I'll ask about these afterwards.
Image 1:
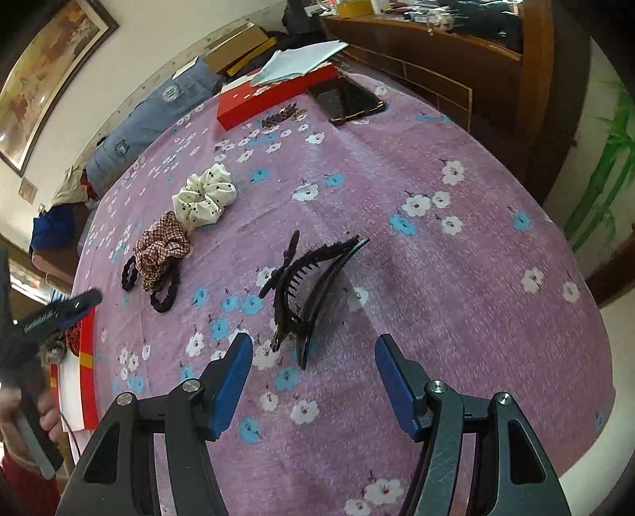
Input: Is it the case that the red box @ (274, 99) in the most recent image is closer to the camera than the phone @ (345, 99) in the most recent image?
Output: Nope.
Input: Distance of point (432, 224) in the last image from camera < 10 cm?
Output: Nope.
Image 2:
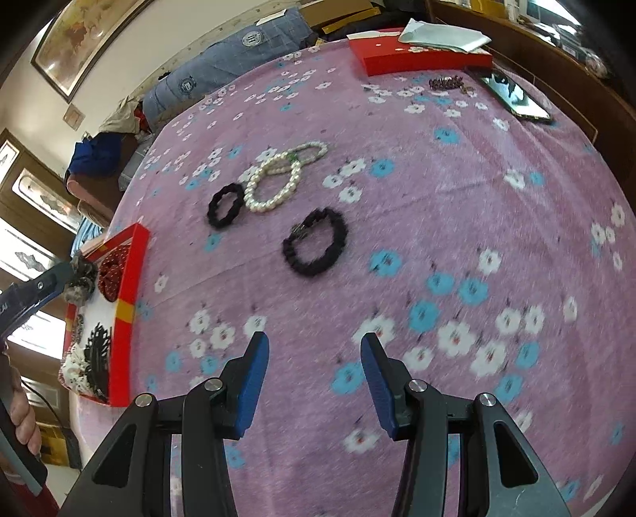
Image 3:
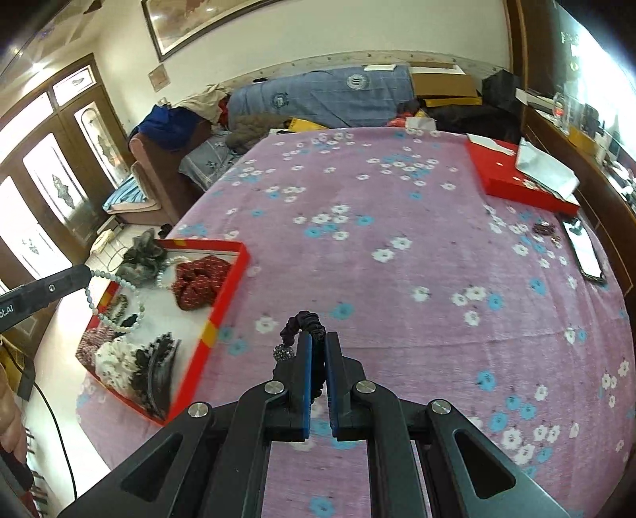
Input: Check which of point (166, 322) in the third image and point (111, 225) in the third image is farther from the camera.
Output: Point (111, 225) in the third image.
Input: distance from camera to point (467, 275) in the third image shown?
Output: 26.2 cm.
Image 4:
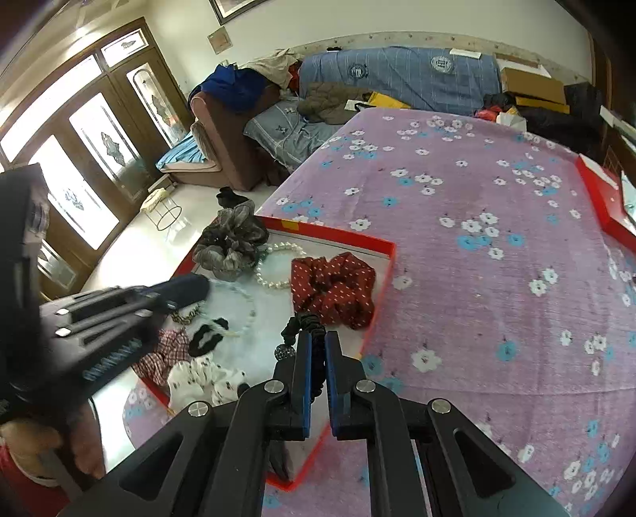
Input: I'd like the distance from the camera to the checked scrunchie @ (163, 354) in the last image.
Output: 23.8 cm.
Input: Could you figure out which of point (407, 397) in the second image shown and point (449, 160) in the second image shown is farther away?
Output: Point (449, 160) in the second image shown.
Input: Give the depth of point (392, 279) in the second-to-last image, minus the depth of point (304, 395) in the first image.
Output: 11.9 cm.
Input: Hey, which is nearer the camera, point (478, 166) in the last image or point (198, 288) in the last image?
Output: Point (198, 288) in the last image.
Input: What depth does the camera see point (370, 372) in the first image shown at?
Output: 15.6 cm.
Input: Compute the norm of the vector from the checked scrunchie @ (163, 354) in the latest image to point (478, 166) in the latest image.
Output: 55.4 cm.
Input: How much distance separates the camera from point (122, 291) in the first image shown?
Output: 30.7 cm.
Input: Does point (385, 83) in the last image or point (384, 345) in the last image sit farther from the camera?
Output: Point (385, 83) in the last image.
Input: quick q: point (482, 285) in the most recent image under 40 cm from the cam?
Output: Yep.
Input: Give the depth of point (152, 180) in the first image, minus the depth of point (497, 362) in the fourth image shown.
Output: 25.6 cm.
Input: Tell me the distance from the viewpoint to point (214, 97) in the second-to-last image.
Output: 151.5 cm.
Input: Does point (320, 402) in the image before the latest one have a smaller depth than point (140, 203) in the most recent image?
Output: Yep.
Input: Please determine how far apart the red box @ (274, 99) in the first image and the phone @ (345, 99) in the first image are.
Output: 14.5 cm.
